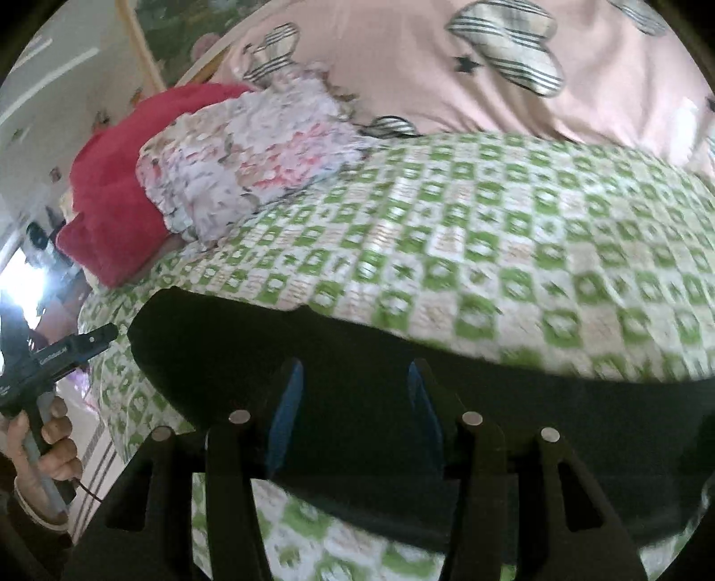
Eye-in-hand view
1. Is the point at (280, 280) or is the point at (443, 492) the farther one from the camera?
point at (280, 280)
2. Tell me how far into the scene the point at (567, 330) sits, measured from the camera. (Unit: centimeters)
18.2
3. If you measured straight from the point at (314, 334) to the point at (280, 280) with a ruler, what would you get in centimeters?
12.7
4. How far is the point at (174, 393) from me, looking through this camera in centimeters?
23.5
